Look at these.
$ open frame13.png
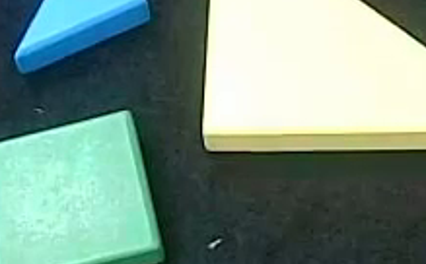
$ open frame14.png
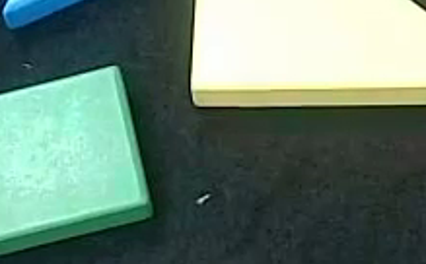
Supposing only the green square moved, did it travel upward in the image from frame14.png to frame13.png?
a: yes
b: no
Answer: b: no
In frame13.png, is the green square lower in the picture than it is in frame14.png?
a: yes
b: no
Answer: a: yes
